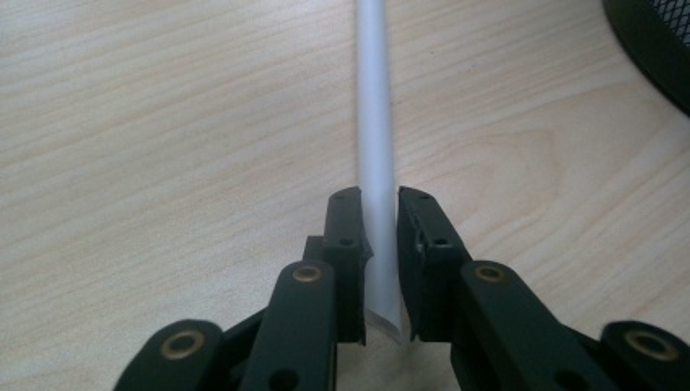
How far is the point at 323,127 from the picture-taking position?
5.08 inches

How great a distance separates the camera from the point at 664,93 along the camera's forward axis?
141 mm

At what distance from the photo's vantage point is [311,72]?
13.9cm

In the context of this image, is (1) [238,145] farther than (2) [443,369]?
Yes

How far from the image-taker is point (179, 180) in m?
0.119

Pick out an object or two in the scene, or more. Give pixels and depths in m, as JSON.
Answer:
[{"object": "straw", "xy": [375, 96], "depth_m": 0.122}]

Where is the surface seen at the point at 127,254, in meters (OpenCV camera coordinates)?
(-0.068, 0.018, 0.109)

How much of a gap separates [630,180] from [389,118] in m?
0.089

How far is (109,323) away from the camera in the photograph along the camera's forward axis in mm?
101

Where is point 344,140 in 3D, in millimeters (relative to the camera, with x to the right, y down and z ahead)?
(0, -20, 127)

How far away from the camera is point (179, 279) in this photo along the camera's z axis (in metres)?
0.107

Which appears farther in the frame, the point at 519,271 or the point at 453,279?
the point at 519,271

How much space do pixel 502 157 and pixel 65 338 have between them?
149 millimetres

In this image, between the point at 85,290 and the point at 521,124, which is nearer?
the point at 85,290

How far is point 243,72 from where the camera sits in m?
0.138

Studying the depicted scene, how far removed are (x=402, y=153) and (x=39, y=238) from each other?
0.121m

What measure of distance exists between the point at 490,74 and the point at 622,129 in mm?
53

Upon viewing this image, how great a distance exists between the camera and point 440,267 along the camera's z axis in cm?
7.4
